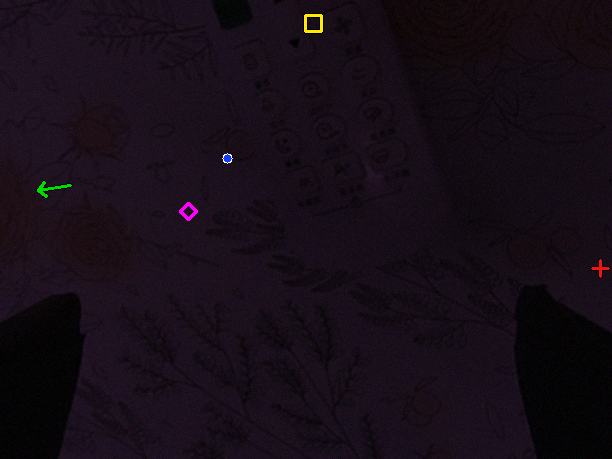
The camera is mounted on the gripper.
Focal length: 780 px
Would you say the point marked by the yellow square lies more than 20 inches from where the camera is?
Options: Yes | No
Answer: No
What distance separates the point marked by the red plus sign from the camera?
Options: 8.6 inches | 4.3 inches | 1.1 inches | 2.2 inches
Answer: 8.6 inches
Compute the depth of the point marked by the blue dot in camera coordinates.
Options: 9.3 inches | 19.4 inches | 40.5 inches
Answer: 9.3 inches
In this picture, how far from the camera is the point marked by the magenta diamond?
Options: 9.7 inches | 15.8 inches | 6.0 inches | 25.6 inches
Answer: 9.7 inches
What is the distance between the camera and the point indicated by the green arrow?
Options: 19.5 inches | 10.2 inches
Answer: 10.2 inches
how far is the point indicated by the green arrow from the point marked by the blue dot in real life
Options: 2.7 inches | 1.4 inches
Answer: 2.7 inches
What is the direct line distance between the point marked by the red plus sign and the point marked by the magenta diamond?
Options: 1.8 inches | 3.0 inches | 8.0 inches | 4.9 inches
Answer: 4.9 inches
